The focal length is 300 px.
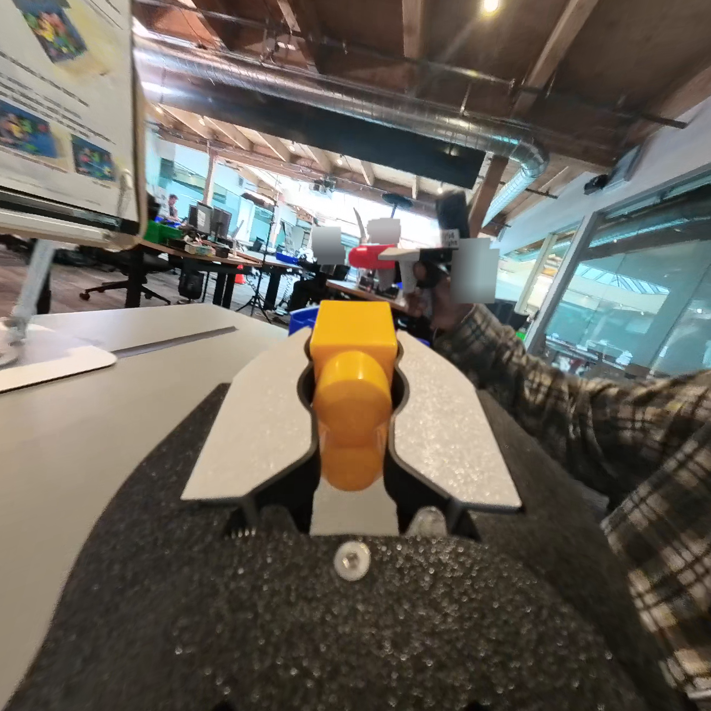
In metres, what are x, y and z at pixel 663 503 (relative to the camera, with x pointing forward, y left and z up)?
(0.307, -0.317, -0.152)

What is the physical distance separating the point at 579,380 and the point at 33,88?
2.394 ft

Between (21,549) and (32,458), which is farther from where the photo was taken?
(32,458)

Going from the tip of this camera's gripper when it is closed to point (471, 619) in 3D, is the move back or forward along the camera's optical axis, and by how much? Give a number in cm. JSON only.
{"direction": "back", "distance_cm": 10.0}

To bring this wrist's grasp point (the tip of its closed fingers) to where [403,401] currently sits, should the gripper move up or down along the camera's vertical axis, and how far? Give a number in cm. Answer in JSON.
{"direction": "down", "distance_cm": 2.4}

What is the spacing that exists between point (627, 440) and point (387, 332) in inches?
17.61

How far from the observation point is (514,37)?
9.082 feet

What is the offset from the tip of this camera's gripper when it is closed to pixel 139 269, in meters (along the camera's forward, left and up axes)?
(2.083, 1.610, 0.636)

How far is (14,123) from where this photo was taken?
10.54 inches

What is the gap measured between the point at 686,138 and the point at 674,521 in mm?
3751

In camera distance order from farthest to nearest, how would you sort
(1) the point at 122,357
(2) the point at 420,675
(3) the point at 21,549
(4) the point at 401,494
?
(1) the point at 122,357
(3) the point at 21,549
(4) the point at 401,494
(2) the point at 420,675

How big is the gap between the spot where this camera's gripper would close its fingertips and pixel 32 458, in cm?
27.6

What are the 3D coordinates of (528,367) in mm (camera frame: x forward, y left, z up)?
(468, -271, -18)

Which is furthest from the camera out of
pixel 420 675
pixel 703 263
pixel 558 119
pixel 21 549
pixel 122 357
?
pixel 558 119

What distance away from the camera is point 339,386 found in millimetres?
93

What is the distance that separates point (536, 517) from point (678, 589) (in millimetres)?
366

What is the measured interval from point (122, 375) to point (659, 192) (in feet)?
13.215

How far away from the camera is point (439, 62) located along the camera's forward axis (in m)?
3.243

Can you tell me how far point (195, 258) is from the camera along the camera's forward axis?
7.258 feet

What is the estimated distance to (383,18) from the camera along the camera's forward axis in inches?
117.67

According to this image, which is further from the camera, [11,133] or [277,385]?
[11,133]

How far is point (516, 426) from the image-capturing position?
0.267 ft

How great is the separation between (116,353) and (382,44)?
14.782 feet

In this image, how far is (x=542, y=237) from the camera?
4.737m

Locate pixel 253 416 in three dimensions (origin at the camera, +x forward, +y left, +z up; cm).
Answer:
(8.1, 2.8, -1.7)

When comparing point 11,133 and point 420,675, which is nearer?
point 420,675

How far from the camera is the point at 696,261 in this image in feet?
6.831
